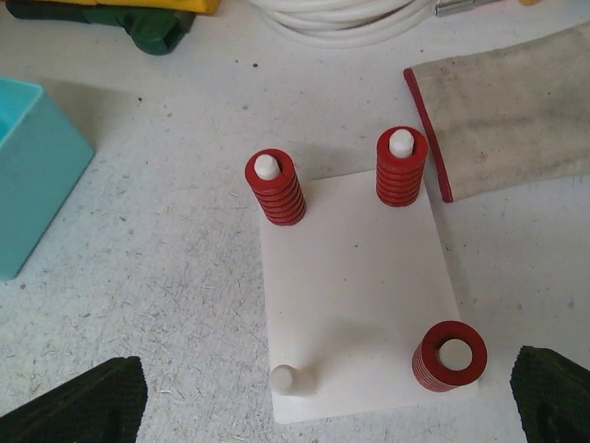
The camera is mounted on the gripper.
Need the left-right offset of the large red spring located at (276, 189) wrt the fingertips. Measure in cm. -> Should be 2.8 cm to the left.
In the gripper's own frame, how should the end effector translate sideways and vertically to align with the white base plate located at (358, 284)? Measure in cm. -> Move the gripper 2.3 cm to the right and 6.8 cm down.
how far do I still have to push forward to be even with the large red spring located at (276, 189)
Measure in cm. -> About 14.8 cm.
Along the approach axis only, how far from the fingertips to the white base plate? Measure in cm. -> The white base plate is 14.2 cm ahead.
